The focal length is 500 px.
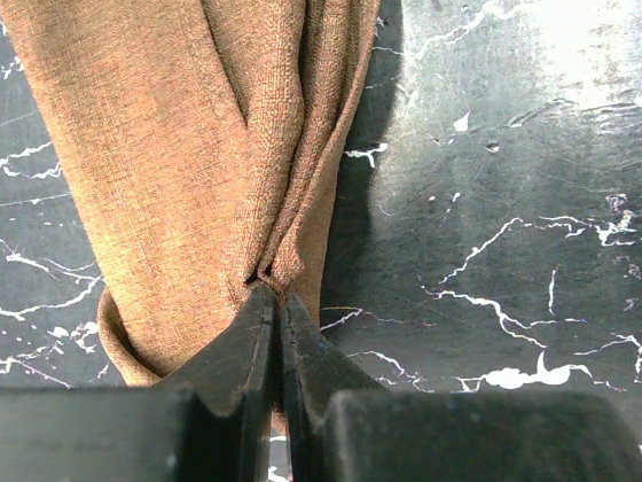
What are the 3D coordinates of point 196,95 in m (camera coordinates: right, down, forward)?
(-0.048, -0.056, 0.188)

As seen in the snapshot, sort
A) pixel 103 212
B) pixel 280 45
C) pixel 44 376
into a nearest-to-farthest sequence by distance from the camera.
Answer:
pixel 280 45 < pixel 103 212 < pixel 44 376

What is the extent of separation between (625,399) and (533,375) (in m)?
0.031

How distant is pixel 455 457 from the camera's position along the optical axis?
1.23 inches

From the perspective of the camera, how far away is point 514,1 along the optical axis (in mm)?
165

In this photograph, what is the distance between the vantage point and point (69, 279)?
0.240m

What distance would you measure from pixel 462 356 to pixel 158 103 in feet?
0.511

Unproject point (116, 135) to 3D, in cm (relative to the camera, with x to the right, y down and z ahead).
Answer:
(-8.5, -4.4, 20.0)

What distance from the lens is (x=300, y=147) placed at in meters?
0.161

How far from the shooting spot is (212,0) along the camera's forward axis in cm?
18.2

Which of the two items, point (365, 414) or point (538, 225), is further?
point (538, 225)

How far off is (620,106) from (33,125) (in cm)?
24.0

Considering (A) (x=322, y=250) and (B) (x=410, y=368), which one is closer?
(A) (x=322, y=250)

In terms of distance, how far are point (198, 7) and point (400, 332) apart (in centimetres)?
14.7

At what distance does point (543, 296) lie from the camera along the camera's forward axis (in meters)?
0.184

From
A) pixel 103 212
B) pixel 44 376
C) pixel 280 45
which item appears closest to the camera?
pixel 280 45

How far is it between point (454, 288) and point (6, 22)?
0.695 ft

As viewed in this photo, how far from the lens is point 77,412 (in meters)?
0.031

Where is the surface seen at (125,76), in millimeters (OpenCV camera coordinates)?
(-79, -67, 195)

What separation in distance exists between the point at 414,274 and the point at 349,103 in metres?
0.070

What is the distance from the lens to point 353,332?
206mm

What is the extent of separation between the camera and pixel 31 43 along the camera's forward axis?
0.640ft

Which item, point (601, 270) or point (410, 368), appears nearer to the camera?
point (601, 270)
